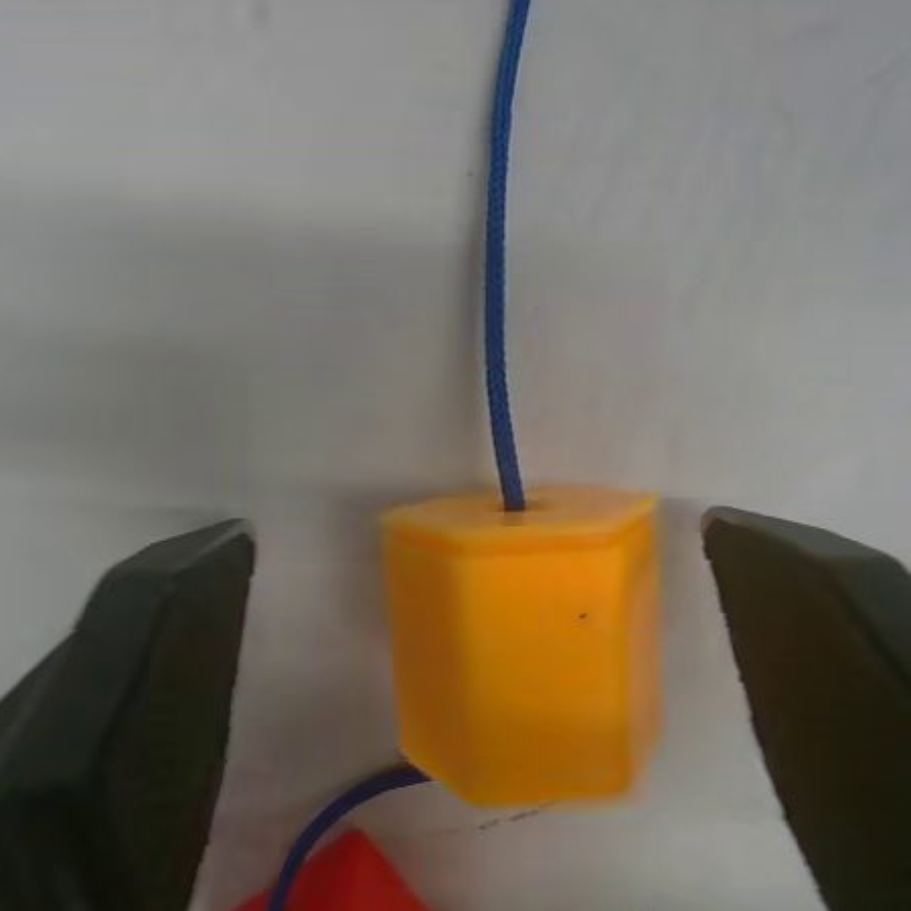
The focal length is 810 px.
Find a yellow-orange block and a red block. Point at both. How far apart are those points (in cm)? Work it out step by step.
Yellow-orange block: at (523, 614), depth ~ 8.2 cm
Red block: at (353, 903), depth ~ 10.0 cm
Offset in the image plane ~ 4.4 cm
Depth offset = 10.0 - 8.2 = 1.8 cm
Straight-line distance = sqrt(offset in the image plane**2 + depth offset**2) = sqrt(4.4**2 + 1.8**2) = 4.8 cm
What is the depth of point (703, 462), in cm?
10.7
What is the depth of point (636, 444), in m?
0.107
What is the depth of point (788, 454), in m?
0.107
